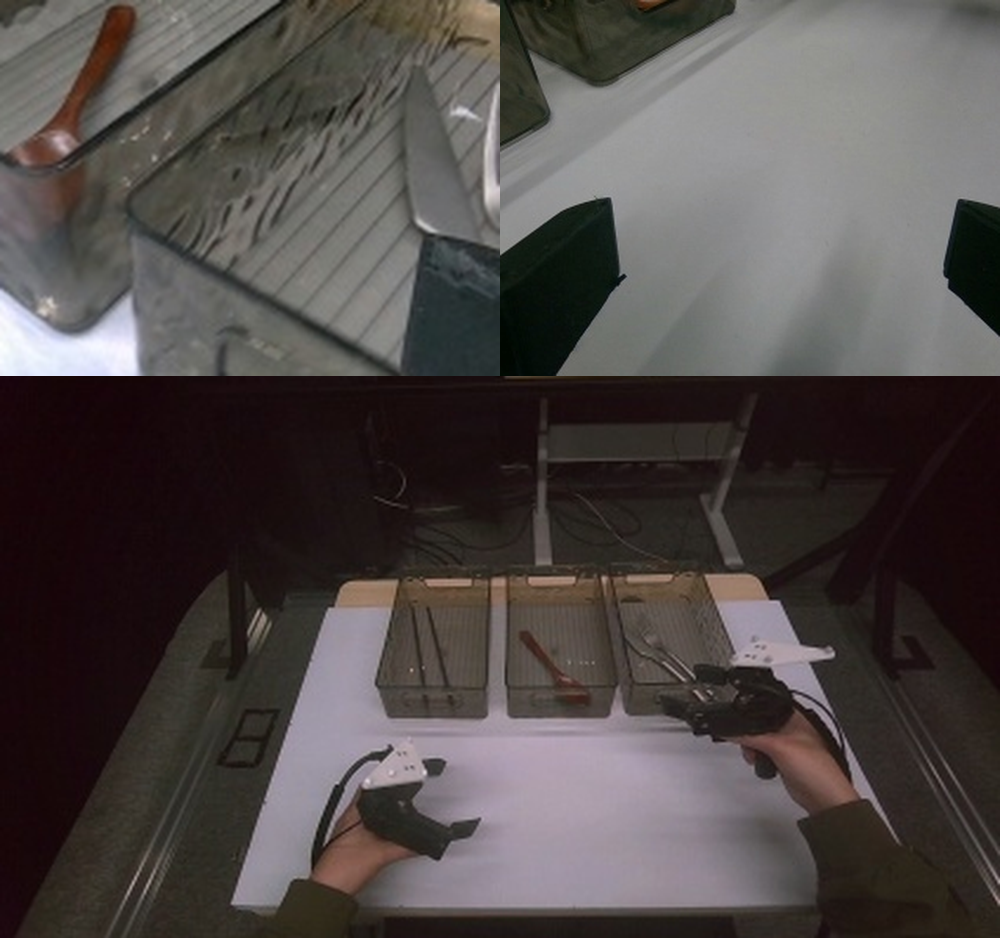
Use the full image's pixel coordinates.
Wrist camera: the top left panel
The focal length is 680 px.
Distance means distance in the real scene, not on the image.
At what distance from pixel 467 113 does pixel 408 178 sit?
0.056 metres

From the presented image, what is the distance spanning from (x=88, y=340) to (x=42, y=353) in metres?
0.016

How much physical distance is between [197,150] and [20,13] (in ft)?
0.646

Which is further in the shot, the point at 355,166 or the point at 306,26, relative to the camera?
the point at 355,166

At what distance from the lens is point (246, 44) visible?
0.746 feet

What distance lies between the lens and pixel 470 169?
11.85 inches

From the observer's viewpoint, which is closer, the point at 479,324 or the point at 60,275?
the point at 479,324

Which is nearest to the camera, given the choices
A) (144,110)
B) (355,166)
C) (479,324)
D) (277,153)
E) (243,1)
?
(479,324)

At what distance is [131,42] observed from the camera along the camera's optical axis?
0.358m

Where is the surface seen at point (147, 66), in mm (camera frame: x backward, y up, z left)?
(-341, 61, 52)

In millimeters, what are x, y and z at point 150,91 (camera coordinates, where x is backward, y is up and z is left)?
(-326, 46, 48)

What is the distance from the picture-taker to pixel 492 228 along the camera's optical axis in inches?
10.89

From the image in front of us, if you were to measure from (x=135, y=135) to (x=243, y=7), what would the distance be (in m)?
0.212

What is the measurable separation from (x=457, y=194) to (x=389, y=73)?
5.8 centimetres

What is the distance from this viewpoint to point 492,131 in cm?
31.5

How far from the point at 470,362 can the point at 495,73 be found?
283 mm

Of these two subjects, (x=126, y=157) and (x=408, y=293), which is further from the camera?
(x=408, y=293)

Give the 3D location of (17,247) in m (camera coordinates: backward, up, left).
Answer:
(-0.200, -0.018, 0.072)

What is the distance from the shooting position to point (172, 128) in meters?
0.212

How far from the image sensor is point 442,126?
316 millimetres

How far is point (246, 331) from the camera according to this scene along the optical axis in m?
0.157

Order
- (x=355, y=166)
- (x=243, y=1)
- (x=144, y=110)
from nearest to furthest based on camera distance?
1. (x=144, y=110)
2. (x=355, y=166)
3. (x=243, y=1)

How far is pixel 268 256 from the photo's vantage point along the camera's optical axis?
0.254 metres
